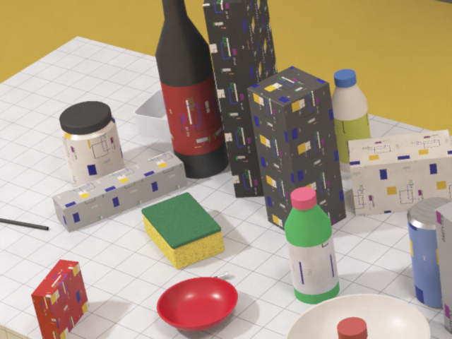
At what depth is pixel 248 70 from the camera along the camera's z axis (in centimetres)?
198.5

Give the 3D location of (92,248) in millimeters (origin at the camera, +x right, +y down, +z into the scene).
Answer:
(-181, 106, 2042)

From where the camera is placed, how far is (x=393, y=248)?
6.358 feet

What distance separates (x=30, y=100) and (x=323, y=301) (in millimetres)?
808

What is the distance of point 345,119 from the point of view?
206.2 cm

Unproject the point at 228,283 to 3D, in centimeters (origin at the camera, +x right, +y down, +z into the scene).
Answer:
(0.3, 14.2, 188.4)

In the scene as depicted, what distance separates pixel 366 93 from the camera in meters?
3.97

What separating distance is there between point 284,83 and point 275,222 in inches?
7.99

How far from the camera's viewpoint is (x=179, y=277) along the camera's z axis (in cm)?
195.3

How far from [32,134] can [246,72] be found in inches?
19.09

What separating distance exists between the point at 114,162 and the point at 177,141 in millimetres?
99

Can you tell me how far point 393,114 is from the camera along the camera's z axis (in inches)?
151.85

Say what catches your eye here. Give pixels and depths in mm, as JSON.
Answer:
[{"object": "jar", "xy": [90, 141], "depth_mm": 2124}, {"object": "bowl", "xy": [197, 303], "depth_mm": 1894}]

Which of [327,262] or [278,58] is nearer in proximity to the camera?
[327,262]

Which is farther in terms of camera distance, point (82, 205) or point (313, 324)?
point (82, 205)

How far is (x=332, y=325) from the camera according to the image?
180.1cm

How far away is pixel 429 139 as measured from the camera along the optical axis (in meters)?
2.00

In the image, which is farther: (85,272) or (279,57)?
(279,57)
